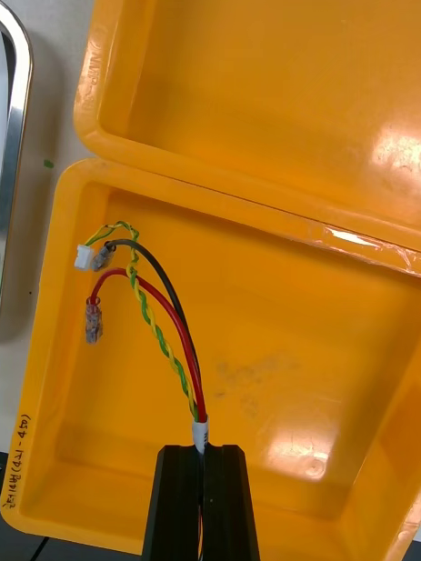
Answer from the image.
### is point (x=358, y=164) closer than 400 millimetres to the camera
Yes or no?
yes

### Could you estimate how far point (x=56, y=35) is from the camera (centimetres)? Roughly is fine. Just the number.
26

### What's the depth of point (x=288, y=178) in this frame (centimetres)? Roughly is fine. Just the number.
29

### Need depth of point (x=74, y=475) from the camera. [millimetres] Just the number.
336

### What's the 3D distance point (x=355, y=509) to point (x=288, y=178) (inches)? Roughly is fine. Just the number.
13

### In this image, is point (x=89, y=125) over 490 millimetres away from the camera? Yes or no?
no

